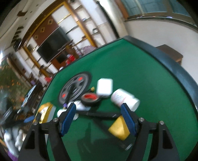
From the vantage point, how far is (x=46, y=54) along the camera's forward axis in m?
1.951

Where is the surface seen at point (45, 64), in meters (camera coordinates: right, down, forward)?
(-1.989, -0.694, 2.283)

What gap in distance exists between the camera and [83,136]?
163 mm

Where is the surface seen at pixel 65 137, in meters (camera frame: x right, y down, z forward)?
(-0.106, 0.171, 0.181)

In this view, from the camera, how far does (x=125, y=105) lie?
101mm

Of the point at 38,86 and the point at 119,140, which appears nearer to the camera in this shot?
the point at 119,140

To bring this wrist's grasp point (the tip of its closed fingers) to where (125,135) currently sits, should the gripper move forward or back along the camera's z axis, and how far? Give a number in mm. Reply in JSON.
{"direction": "back", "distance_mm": 26}

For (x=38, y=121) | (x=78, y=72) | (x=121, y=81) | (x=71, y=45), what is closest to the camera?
(x=121, y=81)

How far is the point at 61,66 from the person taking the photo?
240.4 centimetres

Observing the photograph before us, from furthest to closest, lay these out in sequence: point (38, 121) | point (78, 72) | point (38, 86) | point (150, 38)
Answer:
point (38, 86), point (150, 38), point (78, 72), point (38, 121)

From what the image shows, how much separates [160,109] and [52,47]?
8.541ft

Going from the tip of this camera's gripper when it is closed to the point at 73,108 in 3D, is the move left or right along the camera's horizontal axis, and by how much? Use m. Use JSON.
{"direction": "left", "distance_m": 0.037}

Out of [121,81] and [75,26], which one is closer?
[121,81]

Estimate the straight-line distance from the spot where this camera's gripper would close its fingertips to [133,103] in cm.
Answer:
6.8

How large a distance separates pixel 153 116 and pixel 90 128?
6.06 inches

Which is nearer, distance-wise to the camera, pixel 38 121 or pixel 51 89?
pixel 38 121

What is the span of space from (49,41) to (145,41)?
251.5 centimetres

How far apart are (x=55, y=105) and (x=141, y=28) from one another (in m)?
1.659

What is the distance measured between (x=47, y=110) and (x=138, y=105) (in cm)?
34.0

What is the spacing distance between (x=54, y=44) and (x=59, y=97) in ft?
7.229

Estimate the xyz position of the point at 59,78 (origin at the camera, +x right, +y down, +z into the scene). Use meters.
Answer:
(-0.337, -0.043, 0.597)

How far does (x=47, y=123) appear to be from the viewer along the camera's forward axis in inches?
2.56

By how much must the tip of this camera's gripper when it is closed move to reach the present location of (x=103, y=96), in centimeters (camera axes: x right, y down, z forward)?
(1.2, -0.2, 7.7)

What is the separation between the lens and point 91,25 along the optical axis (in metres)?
1.640

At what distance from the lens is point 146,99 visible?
0.154 m

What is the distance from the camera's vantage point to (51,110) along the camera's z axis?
0.278 m

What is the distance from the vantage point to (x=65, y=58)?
2.225 metres
